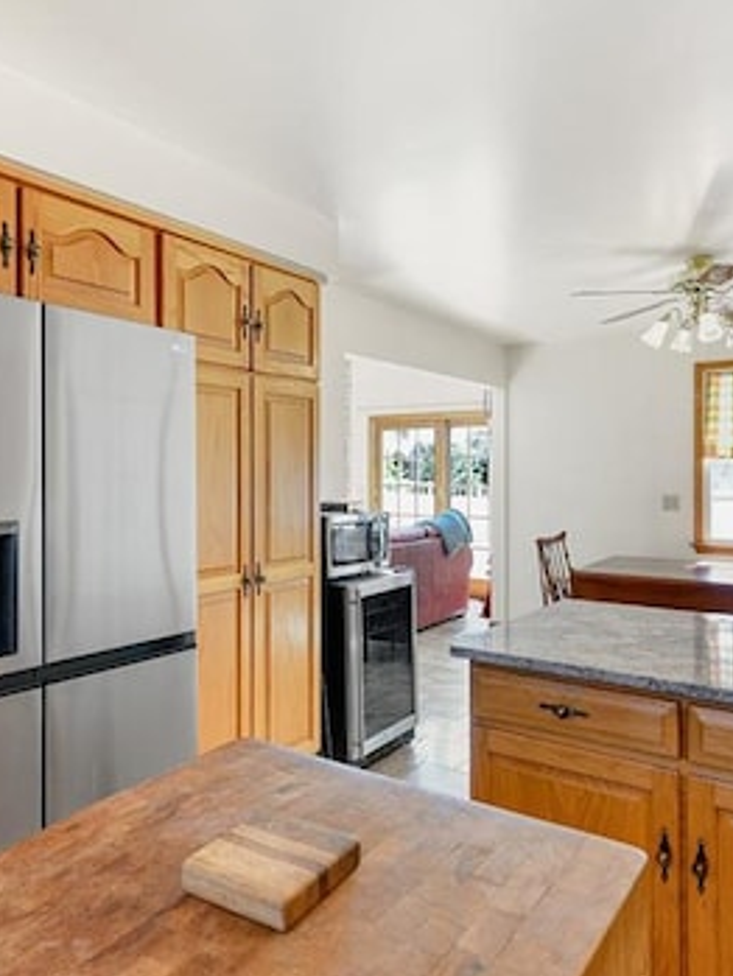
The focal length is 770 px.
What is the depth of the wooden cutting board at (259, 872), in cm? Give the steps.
Edge pixels: (180, 865), (350, 875)
True span ~ 19.6 cm
Apparent span = sqrt((350 - 180)**2 + (875 - 865)**2) = 170 px
Distance from the camera = focal length * true span / apparent span = 770 * 19.6 / 170 = 88.8 cm
